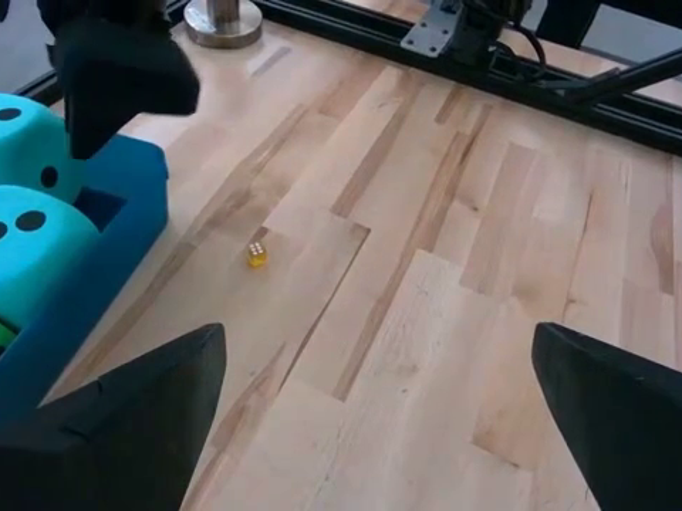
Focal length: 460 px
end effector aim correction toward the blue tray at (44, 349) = Left by 19.2 centimeters / down by 9.2 centimeters
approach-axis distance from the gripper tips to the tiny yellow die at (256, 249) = 26.1 centimeters
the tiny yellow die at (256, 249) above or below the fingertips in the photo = Above
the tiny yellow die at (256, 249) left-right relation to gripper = Left
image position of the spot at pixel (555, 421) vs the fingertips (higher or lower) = Lower
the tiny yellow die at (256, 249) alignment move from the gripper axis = Left by 8.0 centimeters / down by 6.5 centimeters
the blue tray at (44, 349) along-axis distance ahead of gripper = 14.7 centimeters
